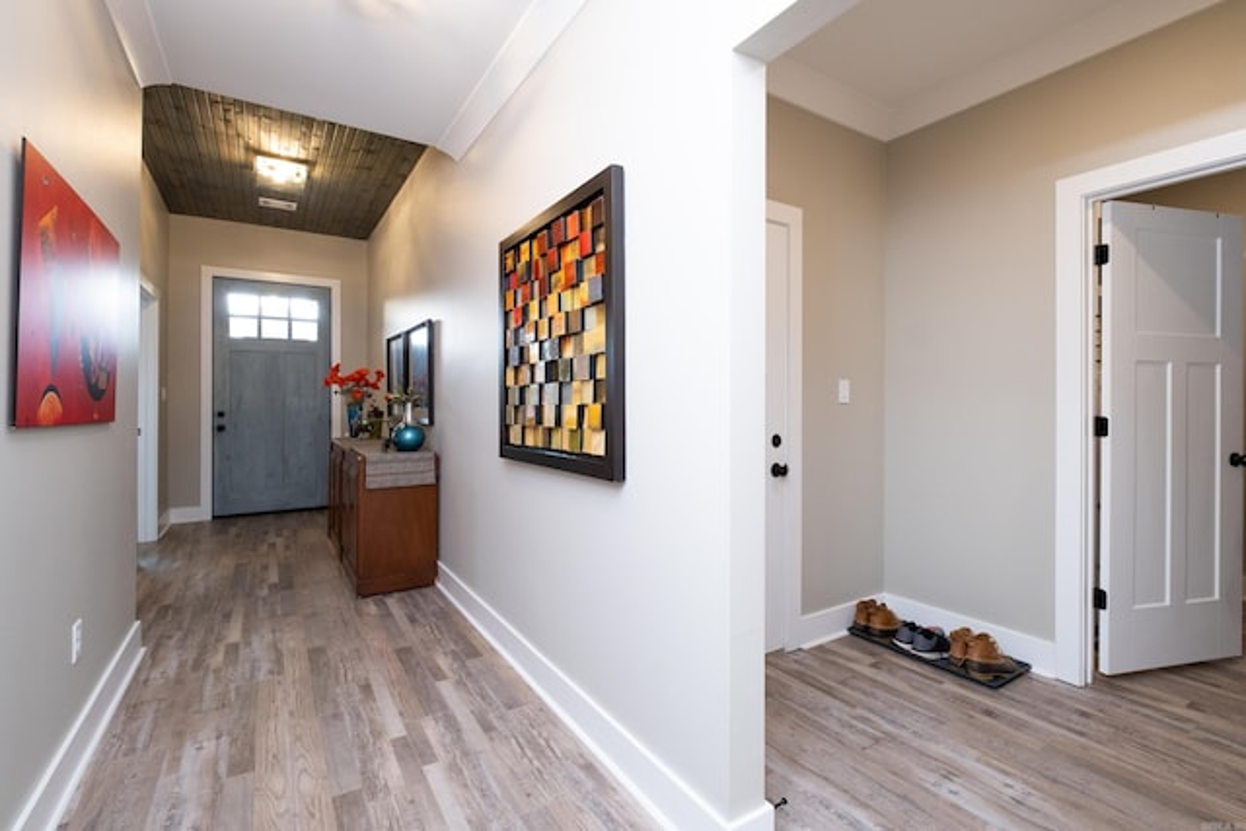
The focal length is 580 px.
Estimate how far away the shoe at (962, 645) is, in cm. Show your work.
Edges: (966, 626), (955, 662)
Actual size parallel to the image plane: about 16.0 cm
Size in pixels = sqrt((966 - 955)^2 + (662 - 626)^2) = 38 px
Depth = focal length * actual size / size in pixels = 580 * 16.0 / 38 = 244.2 cm
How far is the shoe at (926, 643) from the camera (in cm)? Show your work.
Edges: (895, 637), (950, 646)
Actual size parallel to the image plane: about 24.8 cm
Size in pixels = sqrt((950 - 895)^2 + (646 - 637)^2) = 56 px
Depth = focal length * actual size / size in pixels = 580 * 24.8 / 56 = 256.9 cm
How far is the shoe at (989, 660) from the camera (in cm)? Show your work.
Edges: (974, 634), (1015, 675)
Actual size parallel to the image plane: about 23.5 cm
Size in pixels = sqrt((1015 - 974)^2 + (675 - 634)^2) = 58 px
Depth = focal length * actual size / size in pixels = 580 * 23.5 / 58 = 235.0 cm
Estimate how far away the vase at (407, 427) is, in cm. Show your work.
Edges: (407, 401), (407, 452)
Actual size parallel to the image plane: about 32.0 cm
Size in pixels = 452 - 401 = 51 px
Depth = focal length * actual size / size in pixels = 580 * 32.0 / 51 = 363.9 cm
